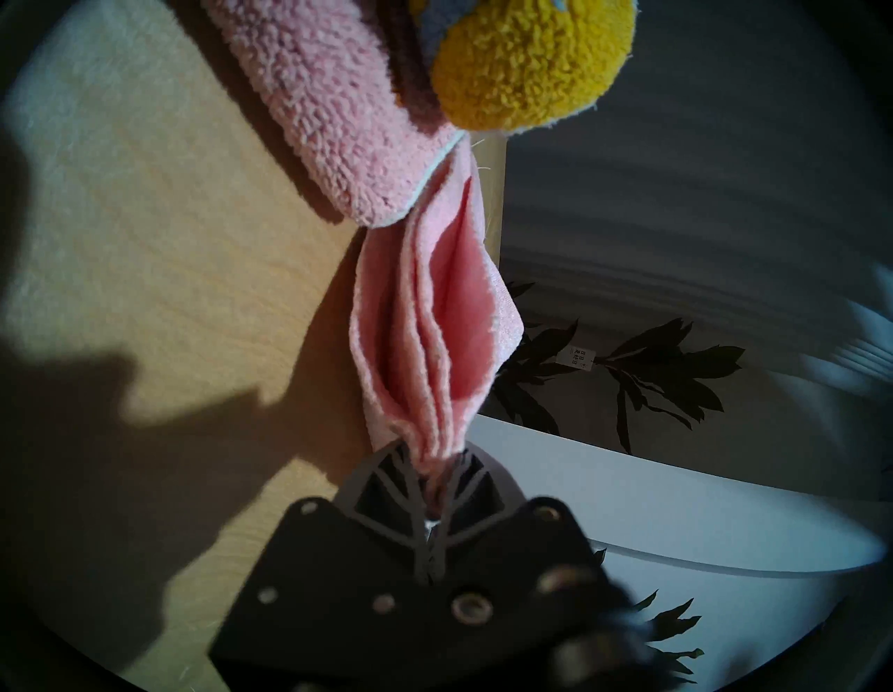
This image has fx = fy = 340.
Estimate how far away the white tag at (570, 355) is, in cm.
117.1
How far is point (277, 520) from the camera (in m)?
0.114
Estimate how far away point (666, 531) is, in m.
0.670
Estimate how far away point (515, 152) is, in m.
0.863
